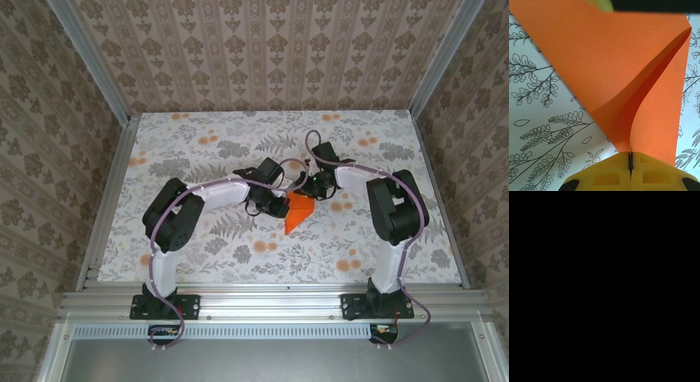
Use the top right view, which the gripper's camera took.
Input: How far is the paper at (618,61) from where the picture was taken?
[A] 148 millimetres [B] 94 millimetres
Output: B
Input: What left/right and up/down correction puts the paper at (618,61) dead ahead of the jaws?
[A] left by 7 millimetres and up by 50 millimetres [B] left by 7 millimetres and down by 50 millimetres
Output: A
